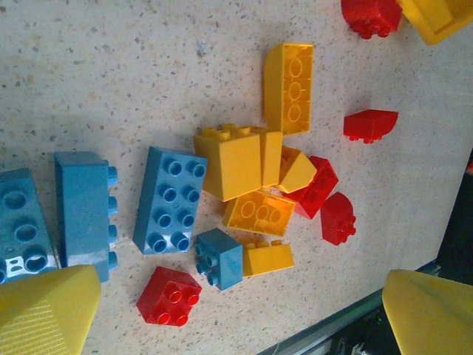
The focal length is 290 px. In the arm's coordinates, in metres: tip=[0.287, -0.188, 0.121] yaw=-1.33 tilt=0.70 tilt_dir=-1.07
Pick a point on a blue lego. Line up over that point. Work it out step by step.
Blue lego: at (26, 253)
Spot straight below the gripper: (127, 190)
Error right in the picture ≈ -0.055 m
Error up in the picture ≈ -0.013 m
Picture right, in the arm's axes = (cos(yaw), sin(yaw)) = (cos(-1.33), sin(-1.33)) = (0.238, -0.971)
Picture up, in the arm's axes = (-sin(yaw), cos(yaw)) = (0.971, 0.238)
Move = error right × picture right + error up × picture up = -0.055 × (0.238, -0.971) + (-0.013) × (0.971, 0.238) = (-0.026, 0.050) m
Target = tip + move = (0.287, -0.188) + (-0.026, 0.050) = (0.261, -0.138) m
Length of the move = √((-0.026)² + 0.050²) = 0.056 m
Lined up before the move (within 0.02 m)? 0.056 ≥ 0.02, so no
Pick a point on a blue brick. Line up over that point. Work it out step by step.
Blue brick: at (173, 180)
Spot straight below the gripper: (127, 190)
Error right in the picture ≈ 0.021 m
Error up in the picture ≈ 0.007 m
Picture right, in the arm's axes = (cos(yaw), sin(yaw)) = (cos(-1.33), sin(-1.33)) = (0.238, -0.971)
Picture up, in the arm's axes = (-sin(yaw), cos(yaw)) = (0.971, 0.238)
Move = error right × picture right + error up × picture up = 0.021 × (0.238, -0.971) + 0.007 × (0.971, 0.238) = (0.012, -0.019) m
Target = tip + move = (0.287, -0.188) + (0.012, -0.019) = (0.299, -0.207) m
Length of the move = √(0.012² + (-0.019)²) = 0.022 m
Lined up before the move (within 0.02 m)? 0.022 ≥ 0.02, so no
